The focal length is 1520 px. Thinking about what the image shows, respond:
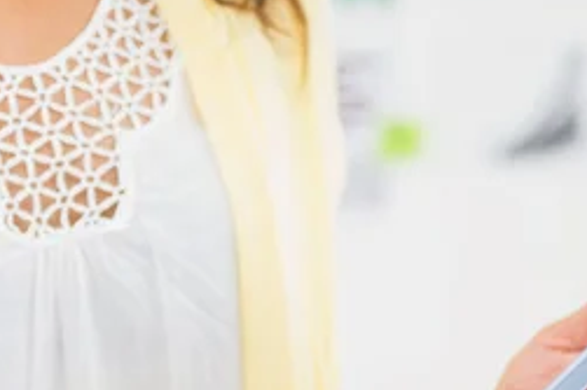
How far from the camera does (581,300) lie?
1.63 meters

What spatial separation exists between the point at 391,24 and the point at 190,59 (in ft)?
2.88

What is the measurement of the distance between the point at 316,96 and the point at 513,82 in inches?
33.3

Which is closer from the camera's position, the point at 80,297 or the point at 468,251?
the point at 80,297

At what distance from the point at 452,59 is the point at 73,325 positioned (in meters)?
0.98

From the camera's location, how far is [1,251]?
2.23 feet

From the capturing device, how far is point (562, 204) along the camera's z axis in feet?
5.38

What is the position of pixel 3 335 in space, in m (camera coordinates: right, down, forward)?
(-0.13, 0.06, 0.68)

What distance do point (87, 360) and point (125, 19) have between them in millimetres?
178

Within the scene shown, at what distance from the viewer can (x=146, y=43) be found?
2.50ft

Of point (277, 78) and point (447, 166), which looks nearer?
point (277, 78)

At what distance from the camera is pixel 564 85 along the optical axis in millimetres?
1635

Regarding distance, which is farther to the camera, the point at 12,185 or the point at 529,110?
the point at 529,110

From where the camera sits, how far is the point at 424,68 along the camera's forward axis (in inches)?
63.5

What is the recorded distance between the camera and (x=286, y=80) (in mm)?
807

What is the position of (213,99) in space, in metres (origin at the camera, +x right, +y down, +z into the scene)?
(-0.04, -0.05, 0.74)

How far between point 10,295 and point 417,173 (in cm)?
98

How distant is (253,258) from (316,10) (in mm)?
182

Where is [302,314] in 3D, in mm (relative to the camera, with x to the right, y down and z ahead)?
(5, 59, 752)

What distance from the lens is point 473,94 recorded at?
64.0 inches

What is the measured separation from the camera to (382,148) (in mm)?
1620
